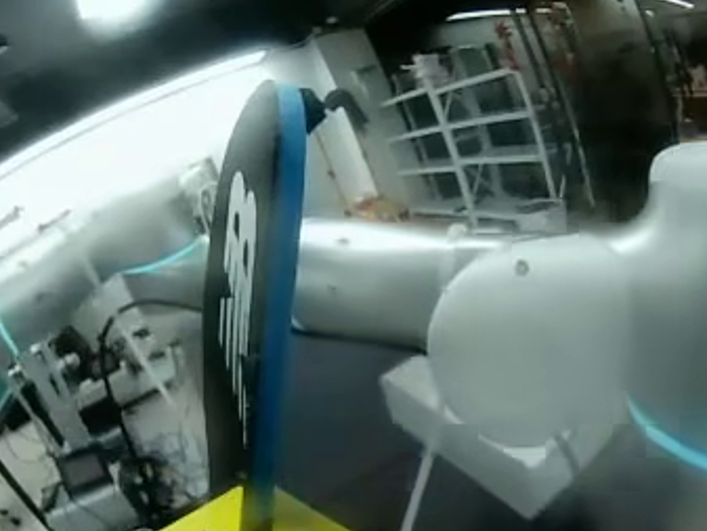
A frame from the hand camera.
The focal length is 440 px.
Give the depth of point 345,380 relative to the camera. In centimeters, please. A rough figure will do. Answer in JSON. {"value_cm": 102}
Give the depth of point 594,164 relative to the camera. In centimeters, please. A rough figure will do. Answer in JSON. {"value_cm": 337}
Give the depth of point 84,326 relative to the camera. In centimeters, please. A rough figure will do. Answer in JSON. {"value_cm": 345}
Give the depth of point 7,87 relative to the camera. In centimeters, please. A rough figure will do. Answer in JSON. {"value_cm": 322}
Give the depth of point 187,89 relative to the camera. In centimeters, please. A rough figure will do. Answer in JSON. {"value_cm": 435}
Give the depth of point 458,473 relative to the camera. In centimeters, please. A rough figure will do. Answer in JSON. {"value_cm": 64}
